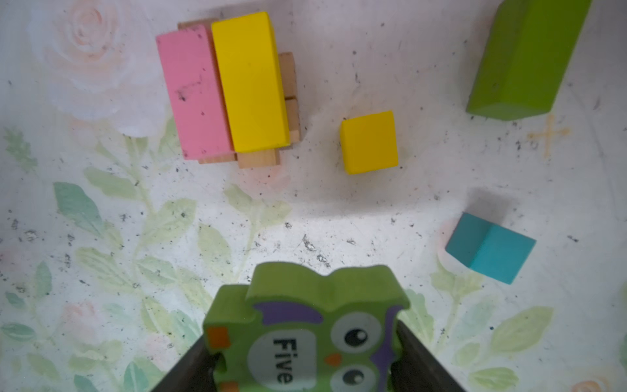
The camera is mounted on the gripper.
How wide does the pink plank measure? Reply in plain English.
Maybe 3 centimeters.
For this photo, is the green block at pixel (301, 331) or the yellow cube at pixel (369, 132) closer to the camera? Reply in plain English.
The green block, by the look of it.
